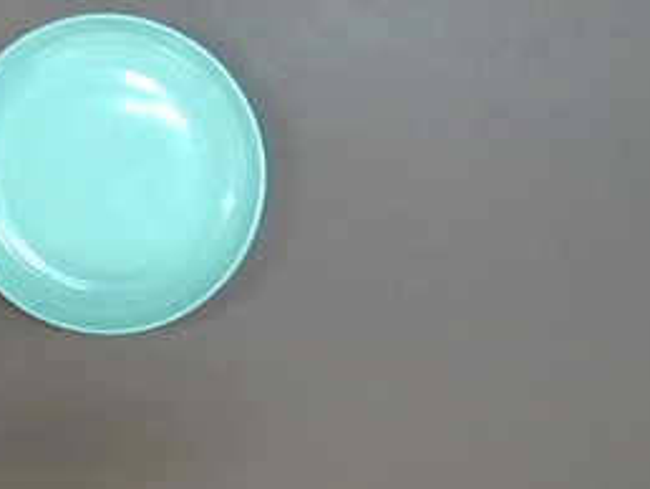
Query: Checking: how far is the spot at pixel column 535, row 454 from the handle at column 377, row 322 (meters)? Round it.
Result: No handle visible.
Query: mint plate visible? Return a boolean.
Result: True
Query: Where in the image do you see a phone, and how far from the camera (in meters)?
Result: Phone not found.
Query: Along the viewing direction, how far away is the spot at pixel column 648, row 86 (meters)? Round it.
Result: 0.66 m.
